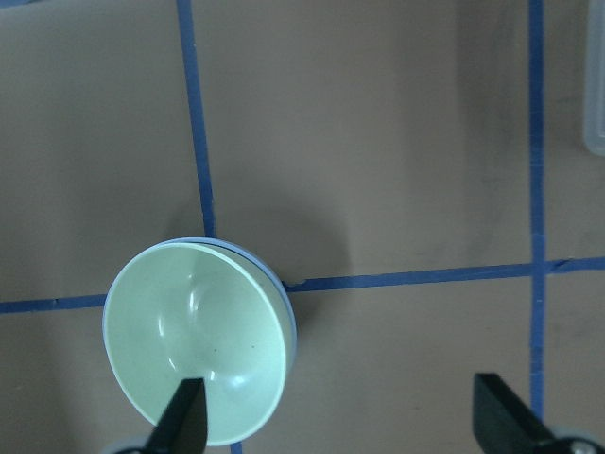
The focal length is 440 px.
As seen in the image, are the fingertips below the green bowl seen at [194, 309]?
yes
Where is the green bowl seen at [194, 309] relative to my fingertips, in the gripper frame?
left: 0.106 m; down: 0.035 m; forward: 0.208 m
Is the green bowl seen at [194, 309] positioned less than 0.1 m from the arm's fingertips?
no
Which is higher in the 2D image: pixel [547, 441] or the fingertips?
the fingertips
